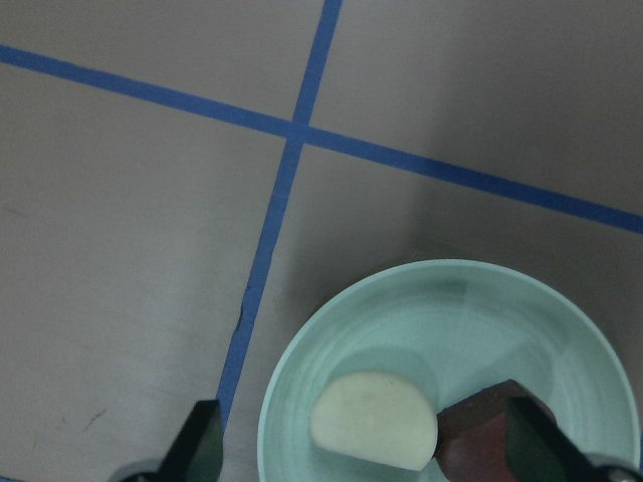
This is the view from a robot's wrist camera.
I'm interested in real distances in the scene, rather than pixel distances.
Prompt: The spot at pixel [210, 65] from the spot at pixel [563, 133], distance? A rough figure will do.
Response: 20 centimeters

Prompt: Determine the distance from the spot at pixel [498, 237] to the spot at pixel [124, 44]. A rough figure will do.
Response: 24 centimeters

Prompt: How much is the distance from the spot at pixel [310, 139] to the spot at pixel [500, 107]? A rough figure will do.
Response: 11 centimeters

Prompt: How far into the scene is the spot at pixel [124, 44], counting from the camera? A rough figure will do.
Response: 26 centimeters

